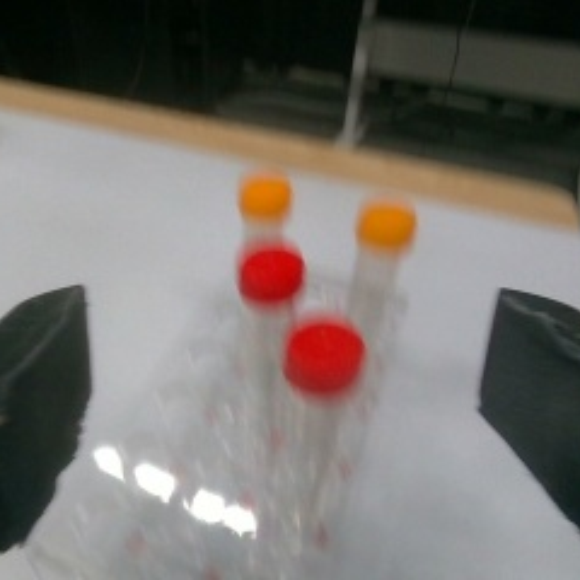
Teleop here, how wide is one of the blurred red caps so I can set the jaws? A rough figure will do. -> 2 cm wide.
